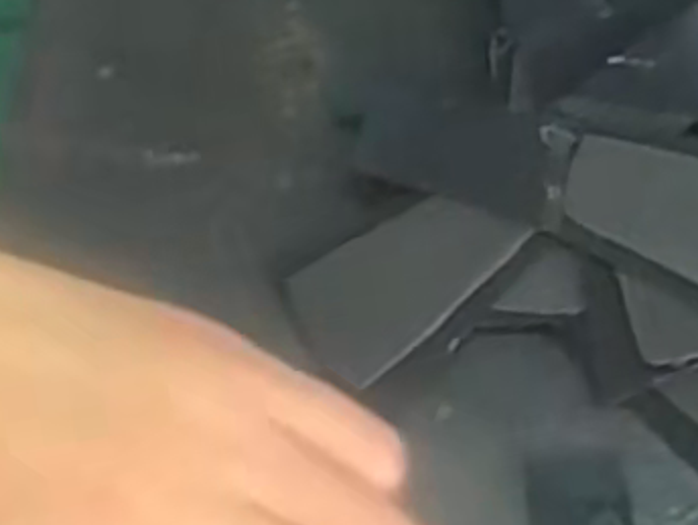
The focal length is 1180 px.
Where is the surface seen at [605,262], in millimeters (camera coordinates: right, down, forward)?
(51, 0, 229)

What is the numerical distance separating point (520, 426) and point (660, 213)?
0.051 metres

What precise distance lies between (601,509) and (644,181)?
65mm

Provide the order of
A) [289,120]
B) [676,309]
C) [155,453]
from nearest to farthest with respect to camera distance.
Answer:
[155,453] → [676,309] → [289,120]

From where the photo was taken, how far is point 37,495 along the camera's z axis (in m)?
0.172

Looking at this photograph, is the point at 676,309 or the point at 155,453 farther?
the point at 676,309

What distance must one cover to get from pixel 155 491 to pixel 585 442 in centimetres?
9.5

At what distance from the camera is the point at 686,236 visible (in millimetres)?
223

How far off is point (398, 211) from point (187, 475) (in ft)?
0.274

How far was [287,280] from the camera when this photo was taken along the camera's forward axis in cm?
24.7

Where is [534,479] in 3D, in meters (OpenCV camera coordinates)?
(0.037, 0.043, 0.231)

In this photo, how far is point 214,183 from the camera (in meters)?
0.257

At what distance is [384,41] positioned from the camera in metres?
0.263

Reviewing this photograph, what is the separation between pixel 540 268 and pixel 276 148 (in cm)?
6.4

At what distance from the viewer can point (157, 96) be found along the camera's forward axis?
0.265 meters

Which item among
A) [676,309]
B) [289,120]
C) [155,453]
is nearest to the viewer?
[155,453]

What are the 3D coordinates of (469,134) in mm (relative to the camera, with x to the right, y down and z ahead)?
(25, -26, 240)

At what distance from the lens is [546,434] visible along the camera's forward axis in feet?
0.770

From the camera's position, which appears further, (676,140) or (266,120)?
(266,120)

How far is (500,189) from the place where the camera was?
0.235m

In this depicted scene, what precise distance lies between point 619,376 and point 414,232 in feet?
0.165

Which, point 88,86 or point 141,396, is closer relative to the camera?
point 141,396

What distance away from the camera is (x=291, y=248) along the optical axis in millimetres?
249
